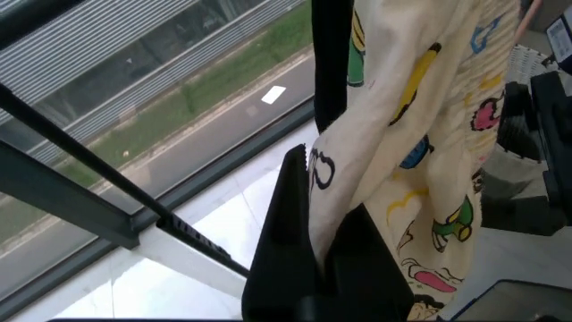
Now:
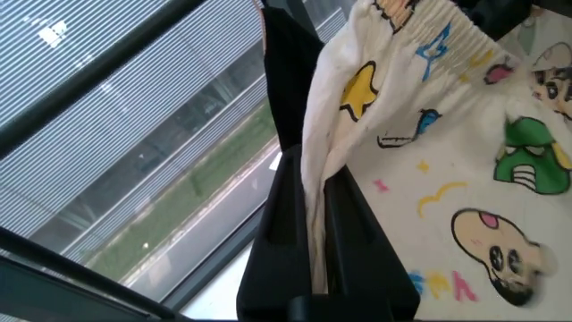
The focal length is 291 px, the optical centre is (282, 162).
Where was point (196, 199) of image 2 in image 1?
[182, 117]
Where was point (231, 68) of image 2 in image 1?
out of view
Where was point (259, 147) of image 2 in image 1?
[255, 76]
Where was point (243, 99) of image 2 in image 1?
[246, 20]
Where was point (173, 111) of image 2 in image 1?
[171, 17]
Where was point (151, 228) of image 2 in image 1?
[133, 137]
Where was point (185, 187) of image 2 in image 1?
[173, 102]
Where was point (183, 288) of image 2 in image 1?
[158, 199]
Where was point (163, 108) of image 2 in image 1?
[159, 11]
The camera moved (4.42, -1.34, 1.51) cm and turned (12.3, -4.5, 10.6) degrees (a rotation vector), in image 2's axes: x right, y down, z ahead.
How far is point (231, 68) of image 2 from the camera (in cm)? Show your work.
In image 1: out of view, so can't triangulate
Depth ≈ 124.2 cm
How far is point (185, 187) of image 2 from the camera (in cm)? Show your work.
In image 1: (173, 102)
Lens distortion: small
With the camera's turn undone = (173, 102) rotated by (-12.3, 4.5, -10.6) degrees = (196, 184)
Disparity in x = 196 - 185 = 11 px
Pixels from centre = 196 - 282 = -86 px
Depth = (focal length * move right - pixels from centre * move ahead) / disparity = (291 * 4.42 - (-86) * 1.51) / 11 = (1286.22 - (-129.86)) / 11 = 1416.08 / 11 = 128.7 cm
